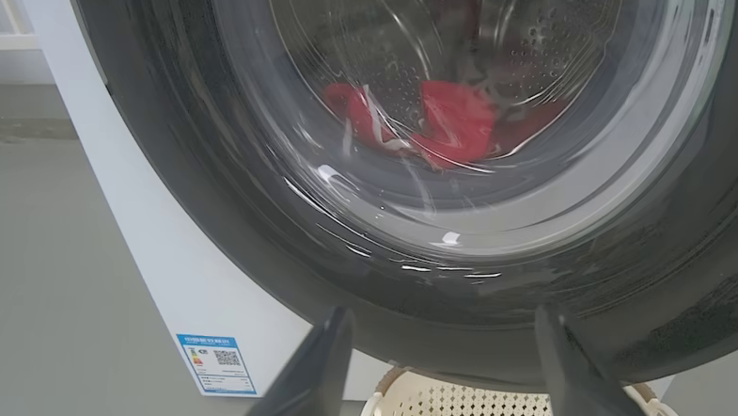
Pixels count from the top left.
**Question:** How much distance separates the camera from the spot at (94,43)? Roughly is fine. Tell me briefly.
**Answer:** The spot at (94,43) has a depth from the camera of 36 centimeters.

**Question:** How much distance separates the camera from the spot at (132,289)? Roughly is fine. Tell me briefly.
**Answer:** The spot at (132,289) has a depth from the camera of 87 centimeters.

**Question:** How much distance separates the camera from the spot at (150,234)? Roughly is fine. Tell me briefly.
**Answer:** The spot at (150,234) has a depth from the camera of 49 centimeters.

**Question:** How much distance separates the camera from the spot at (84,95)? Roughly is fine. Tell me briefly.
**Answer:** The spot at (84,95) has a depth from the camera of 41 centimeters.

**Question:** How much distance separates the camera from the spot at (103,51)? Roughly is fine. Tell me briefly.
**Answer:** The spot at (103,51) has a depth from the camera of 36 centimeters.

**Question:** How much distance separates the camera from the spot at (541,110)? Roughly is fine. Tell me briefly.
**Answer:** The spot at (541,110) has a depth from the camera of 42 centimeters.

